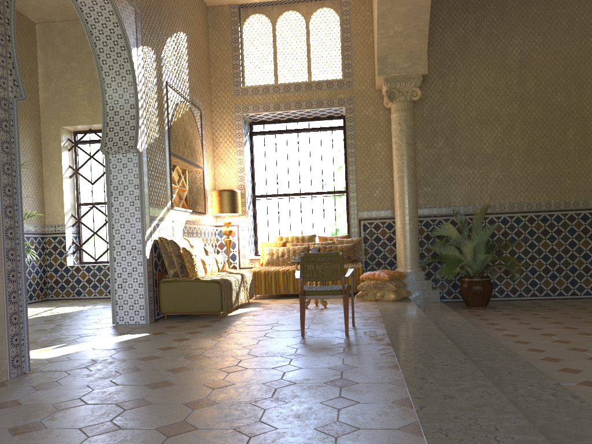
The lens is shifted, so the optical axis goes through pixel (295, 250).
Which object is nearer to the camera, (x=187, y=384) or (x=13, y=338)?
(x=187, y=384)

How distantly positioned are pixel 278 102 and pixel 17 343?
10051mm

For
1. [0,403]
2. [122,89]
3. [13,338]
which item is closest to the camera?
[0,403]

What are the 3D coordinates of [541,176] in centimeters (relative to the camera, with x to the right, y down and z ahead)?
(635, -191, 1320)

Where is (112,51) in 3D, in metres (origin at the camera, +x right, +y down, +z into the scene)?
(-3.21, -3.49, 8.96)

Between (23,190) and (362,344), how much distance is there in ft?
37.1

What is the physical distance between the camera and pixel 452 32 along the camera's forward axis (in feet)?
44.0

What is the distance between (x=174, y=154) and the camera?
1094 cm

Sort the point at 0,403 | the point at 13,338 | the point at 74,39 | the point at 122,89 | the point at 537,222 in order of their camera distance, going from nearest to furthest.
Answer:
the point at 0,403 < the point at 13,338 < the point at 122,89 < the point at 537,222 < the point at 74,39

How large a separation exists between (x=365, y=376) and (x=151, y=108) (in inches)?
279

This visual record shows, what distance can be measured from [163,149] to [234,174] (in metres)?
3.88

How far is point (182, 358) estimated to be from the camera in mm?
6283

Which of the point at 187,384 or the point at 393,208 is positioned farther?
the point at 393,208

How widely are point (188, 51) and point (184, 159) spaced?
280 cm

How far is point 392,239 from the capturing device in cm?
1367

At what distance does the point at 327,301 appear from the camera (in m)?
11.7

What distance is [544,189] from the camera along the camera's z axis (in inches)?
520

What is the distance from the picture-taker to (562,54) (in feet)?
43.0

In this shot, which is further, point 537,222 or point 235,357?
point 537,222

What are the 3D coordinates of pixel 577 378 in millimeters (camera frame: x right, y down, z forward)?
(3290, 1502, 5989)

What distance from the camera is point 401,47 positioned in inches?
486

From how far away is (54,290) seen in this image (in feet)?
48.5

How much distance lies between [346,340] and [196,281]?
367 cm
